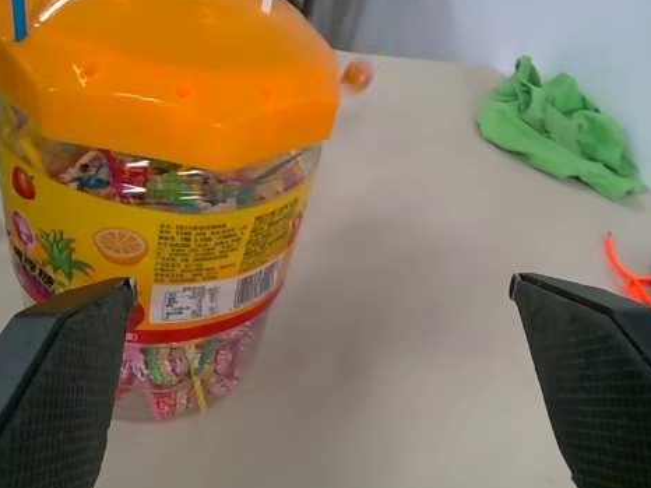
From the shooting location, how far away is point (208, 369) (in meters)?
0.281

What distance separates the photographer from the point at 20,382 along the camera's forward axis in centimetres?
6.1

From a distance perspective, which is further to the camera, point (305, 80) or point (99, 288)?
point (305, 80)

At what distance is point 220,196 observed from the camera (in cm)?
19.9

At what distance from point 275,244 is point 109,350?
0.153m

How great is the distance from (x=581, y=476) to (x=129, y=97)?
0.502 ft

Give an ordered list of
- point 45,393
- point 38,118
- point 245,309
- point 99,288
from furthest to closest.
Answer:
point 245,309 → point 38,118 → point 99,288 → point 45,393

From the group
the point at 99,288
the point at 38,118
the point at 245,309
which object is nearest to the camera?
the point at 99,288

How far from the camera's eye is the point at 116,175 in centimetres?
18.7

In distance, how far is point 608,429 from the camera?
0.074 m

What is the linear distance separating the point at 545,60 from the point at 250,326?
0.754 m

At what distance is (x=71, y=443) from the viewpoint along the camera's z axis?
0.231ft

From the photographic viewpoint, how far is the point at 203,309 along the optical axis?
0.238 m

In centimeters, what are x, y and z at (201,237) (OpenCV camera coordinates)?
(-4.8, -0.3, 20.9)

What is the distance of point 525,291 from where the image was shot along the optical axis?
3.98 inches

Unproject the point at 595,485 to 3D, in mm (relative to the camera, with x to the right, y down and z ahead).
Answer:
(38, 34, 77)

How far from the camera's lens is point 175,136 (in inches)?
6.92

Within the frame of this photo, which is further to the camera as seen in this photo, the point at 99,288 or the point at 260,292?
the point at 260,292

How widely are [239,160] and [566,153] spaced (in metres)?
0.606

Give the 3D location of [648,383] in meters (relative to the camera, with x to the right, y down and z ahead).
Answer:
(0.039, 0.017, 0.067)

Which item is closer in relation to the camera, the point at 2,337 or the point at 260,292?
the point at 2,337

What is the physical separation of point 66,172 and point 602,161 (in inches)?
28.16

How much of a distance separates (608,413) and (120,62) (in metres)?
0.159
